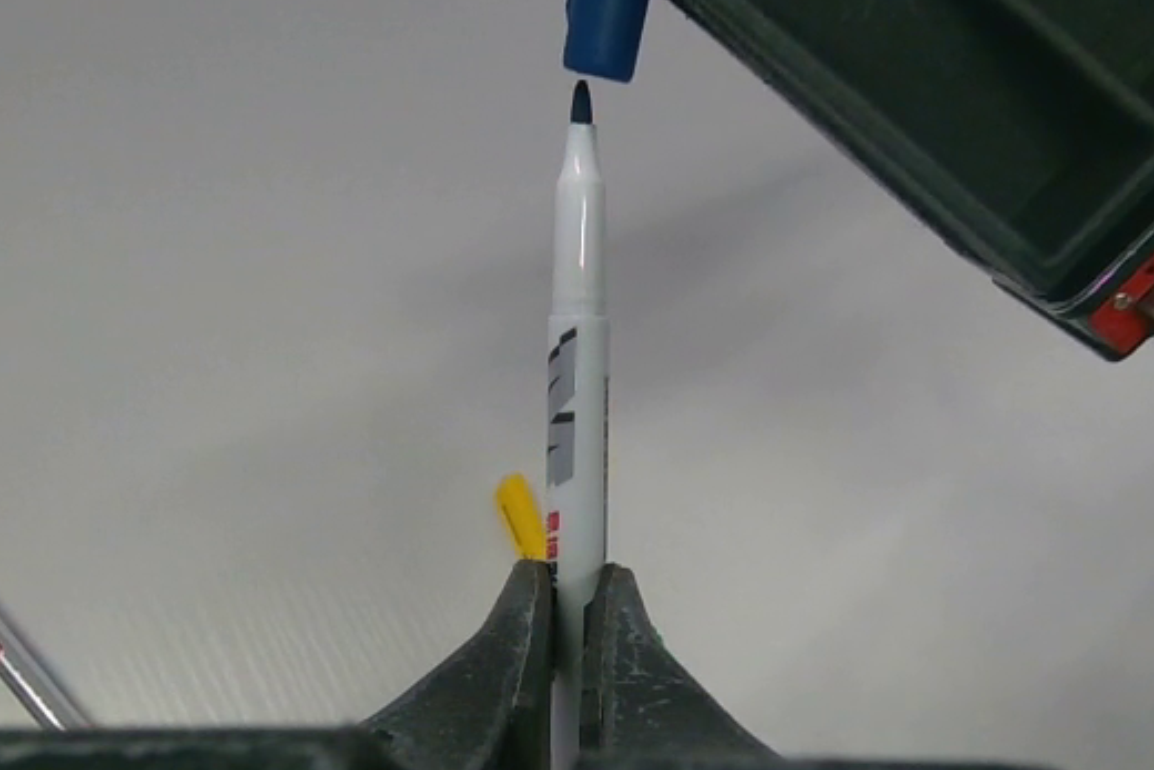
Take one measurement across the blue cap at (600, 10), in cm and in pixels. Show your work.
True size ≈ 1.1 cm
Opposite edges: (566, 4), (645, 20)
Apparent size = √((645 - 566)² + (20 - 4)²) = 81 px
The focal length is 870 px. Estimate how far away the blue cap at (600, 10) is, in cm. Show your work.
Distance from the camera = focal length × true size / apparent size = 870 × 1.1 / 81 = 11.8 cm
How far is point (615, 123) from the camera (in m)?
0.511
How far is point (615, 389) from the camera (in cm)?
41.7
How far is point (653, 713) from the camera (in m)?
0.085
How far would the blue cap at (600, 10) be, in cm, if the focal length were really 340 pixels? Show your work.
Distance from the camera = focal length × true size / apparent size = 340 × 1.1 / 81 = 4.6 cm
